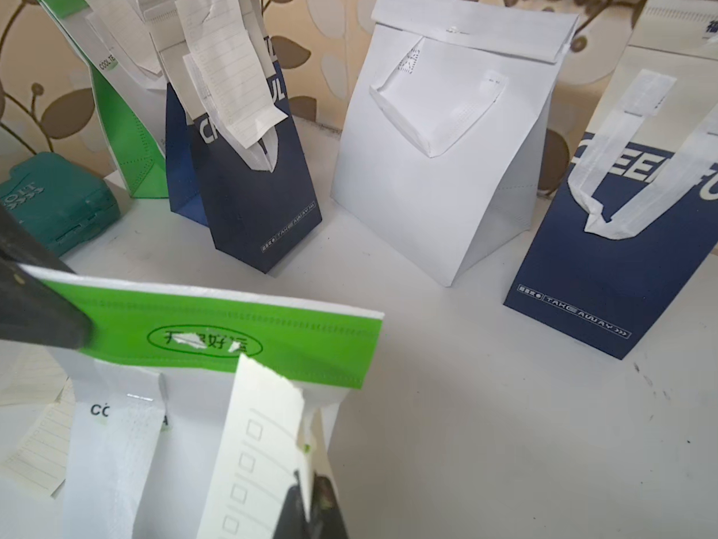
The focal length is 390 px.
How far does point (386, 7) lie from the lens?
474 millimetres

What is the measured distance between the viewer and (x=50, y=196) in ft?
1.637

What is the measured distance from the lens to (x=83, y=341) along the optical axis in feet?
0.390

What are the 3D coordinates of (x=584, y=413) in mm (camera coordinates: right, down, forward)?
(209, 128, 397)

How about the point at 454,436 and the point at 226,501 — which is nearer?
the point at 226,501

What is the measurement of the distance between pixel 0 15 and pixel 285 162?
18.27 inches

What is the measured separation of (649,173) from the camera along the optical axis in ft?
1.191

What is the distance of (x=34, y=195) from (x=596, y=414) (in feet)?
2.400

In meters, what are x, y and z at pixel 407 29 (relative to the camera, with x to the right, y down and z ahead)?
(0.050, -0.254, 0.463)

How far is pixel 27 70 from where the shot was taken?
1.745ft

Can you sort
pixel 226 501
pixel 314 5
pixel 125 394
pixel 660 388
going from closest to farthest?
pixel 226 501
pixel 125 394
pixel 660 388
pixel 314 5

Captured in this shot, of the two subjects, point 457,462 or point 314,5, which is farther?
point 314,5

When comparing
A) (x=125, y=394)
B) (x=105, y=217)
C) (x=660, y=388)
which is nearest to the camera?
(x=125, y=394)

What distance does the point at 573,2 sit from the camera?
1.644 feet

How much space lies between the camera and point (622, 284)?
39.7 centimetres

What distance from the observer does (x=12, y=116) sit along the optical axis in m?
0.534

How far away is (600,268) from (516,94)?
17.1 cm

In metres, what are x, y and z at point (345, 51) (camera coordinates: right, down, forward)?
(-0.028, -0.336, 0.659)

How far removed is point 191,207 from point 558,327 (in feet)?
1.584

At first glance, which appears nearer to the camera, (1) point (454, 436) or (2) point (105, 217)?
(1) point (454, 436)

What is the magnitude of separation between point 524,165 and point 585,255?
102 mm

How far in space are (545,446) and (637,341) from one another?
0.442 ft

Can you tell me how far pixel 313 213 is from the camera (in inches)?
20.77
